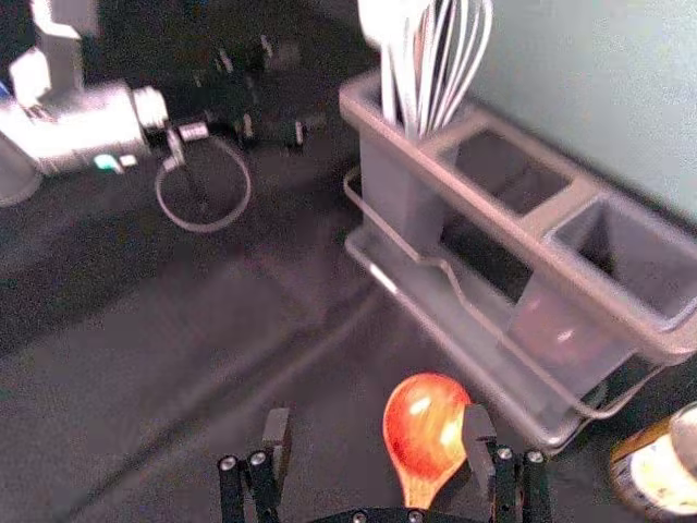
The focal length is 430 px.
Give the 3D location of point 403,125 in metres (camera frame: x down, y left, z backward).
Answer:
(-0.086, -0.035, -0.271)

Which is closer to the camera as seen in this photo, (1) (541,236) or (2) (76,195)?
(1) (541,236)

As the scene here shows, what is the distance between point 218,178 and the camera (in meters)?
0.47

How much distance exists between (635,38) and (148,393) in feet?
2.12

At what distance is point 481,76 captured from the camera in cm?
73.0

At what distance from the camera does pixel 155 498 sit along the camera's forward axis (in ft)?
0.96

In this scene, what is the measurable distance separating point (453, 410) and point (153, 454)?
0.715 ft

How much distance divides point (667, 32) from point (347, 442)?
55.7cm

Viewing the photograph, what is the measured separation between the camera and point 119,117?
0.32m

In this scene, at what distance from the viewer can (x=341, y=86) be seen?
0.56m

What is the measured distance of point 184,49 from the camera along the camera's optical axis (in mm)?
646

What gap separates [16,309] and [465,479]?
15.86 inches

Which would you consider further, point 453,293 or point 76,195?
point 76,195

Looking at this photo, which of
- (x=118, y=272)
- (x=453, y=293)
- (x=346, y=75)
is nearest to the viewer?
(x=453, y=293)

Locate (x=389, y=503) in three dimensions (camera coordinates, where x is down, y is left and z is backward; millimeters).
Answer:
(162, -28, -285)

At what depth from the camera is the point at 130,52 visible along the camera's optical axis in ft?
2.10

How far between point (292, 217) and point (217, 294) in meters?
0.11

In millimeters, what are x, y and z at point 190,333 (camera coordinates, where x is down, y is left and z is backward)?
(61, 134, -362)

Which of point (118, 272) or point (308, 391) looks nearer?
point (308, 391)

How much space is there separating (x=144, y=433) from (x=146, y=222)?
21.0cm

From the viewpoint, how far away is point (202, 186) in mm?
459

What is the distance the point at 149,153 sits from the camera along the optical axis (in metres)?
0.35

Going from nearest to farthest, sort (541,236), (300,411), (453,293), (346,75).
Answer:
(541,236)
(300,411)
(453,293)
(346,75)
